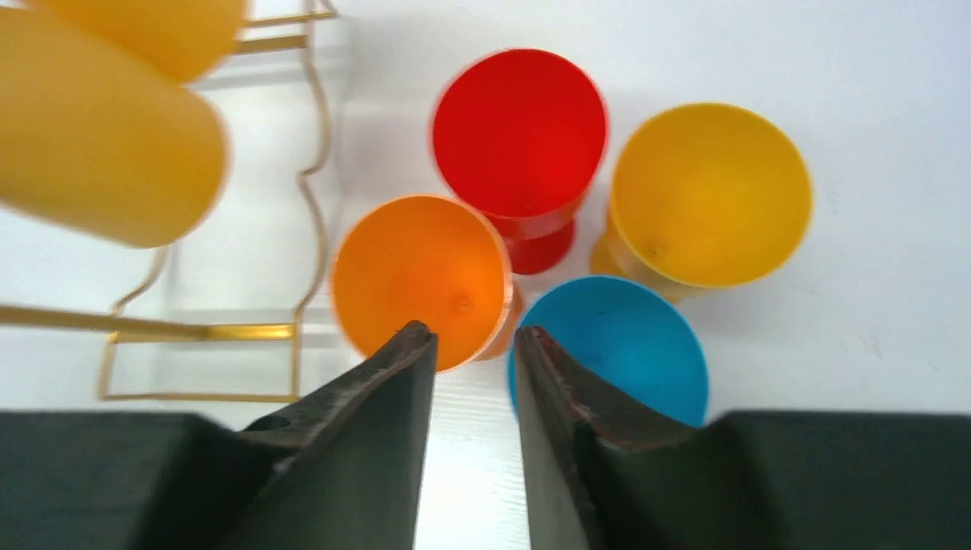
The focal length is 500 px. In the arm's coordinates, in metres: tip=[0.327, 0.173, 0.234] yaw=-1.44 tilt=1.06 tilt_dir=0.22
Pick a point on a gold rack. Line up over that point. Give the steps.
Gold rack: at (129, 331)
Going straight down, the gripper lands at: (500, 342)
Error right in the picture ≈ -0.227 m
Error up in the picture ≈ 0.008 m
Picture right, in the arm's axes = (cos(yaw), sin(yaw)) = (cos(-1.44), sin(-1.44)) = (0.130, -0.991)
Picture up, in the arm's axes = (-sin(yaw), cos(yaw)) = (0.991, 0.130)
Move = error right · picture right + error up · picture up = -0.227 · (0.130, -0.991) + 0.008 · (0.991, 0.130) = (-0.022, 0.226) m
Goal = tip + move = (0.327, 0.173) + (-0.022, 0.226) = (0.305, 0.399) m
Distance to move = √((-0.022)² + 0.226²) = 0.227 m
Lined up already (within 0.02 m)? 0.227 ≥ 0.02, so no
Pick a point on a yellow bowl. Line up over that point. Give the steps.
Yellow bowl: at (709, 209)
Going straight down, the gripper lands at: (500, 342)
Error right in the picture ≈ 0.110 m
Error up in the picture ≈ 0.077 m
Picture right, in the arm's axes = (cos(yaw), sin(yaw)) = (cos(-1.44), sin(-1.44)) = (0.130, -0.991)
Picture up, in the arm's axes = (-sin(yaw), cos(yaw)) = (0.991, 0.130)
Move = error right · picture right + error up · picture up = 0.110 · (0.130, -0.991) + 0.077 · (0.991, 0.130) = (0.091, -0.099) m
Goal = tip + move = (0.327, 0.173) + (0.091, -0.099) = (0.418, 0.074) m
Distance to move = √(0.091² + (-0.099)²) = 0.134 m
Lined up already (within 0.02 m)? 0.134 ≥ 0.02, so no
